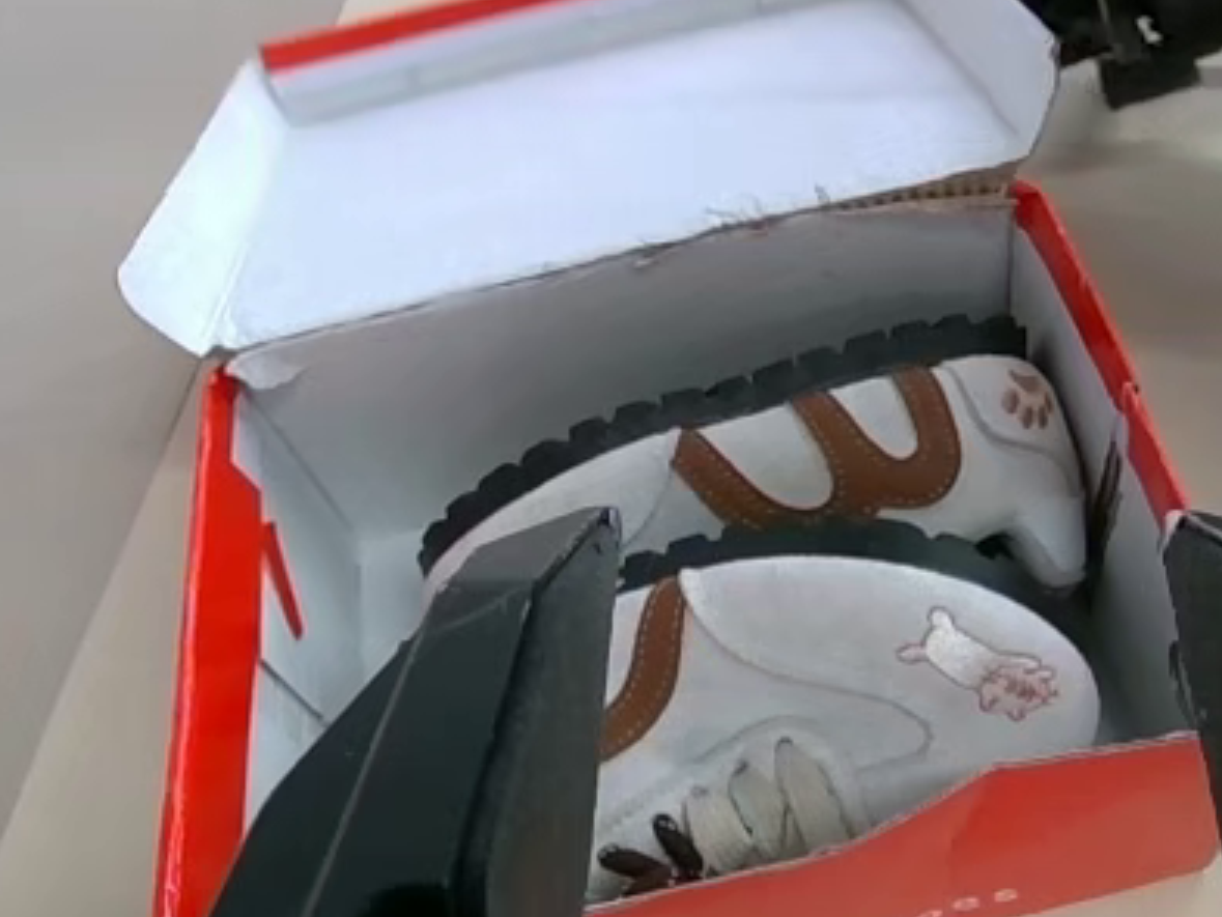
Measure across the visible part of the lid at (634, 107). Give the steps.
Real size ≈ 20.7 cm
Edge pixels: (155, 212), (1033, 20)
Apparent size = √((1033 - 155)² + (212 - 20)²) = 899 px
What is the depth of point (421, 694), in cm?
7.0
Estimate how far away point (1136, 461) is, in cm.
24.2
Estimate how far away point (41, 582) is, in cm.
34.9
